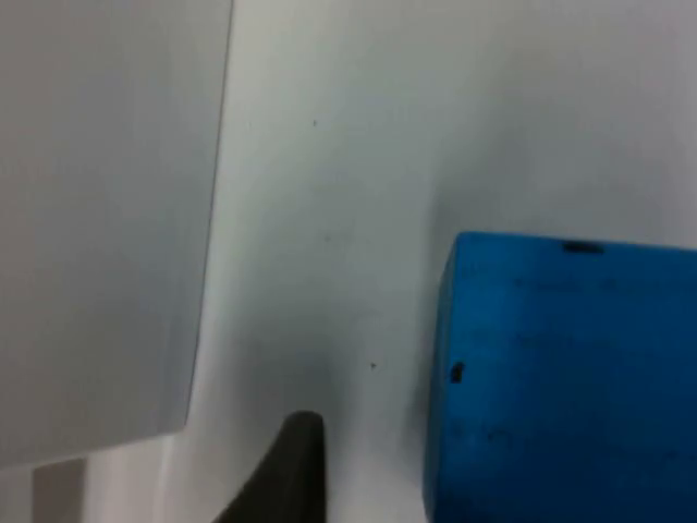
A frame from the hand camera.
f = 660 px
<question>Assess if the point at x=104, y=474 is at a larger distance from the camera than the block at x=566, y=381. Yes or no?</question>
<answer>Yes.</answer>
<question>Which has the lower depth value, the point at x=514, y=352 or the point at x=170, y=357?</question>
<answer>point at x=514, y=352</answer>
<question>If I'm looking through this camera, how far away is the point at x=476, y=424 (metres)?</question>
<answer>0.103</answer>
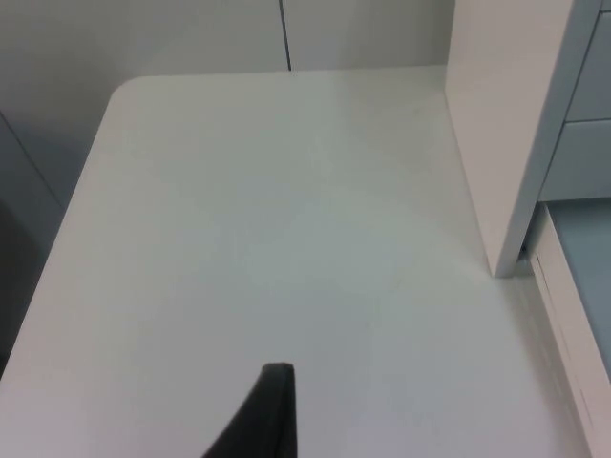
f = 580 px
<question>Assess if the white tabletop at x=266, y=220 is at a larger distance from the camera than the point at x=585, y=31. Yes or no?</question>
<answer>Yes.</answer>
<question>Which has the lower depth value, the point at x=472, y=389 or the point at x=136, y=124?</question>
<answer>point at x=472, y=389</answer>
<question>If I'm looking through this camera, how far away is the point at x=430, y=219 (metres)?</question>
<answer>0.546</answer>
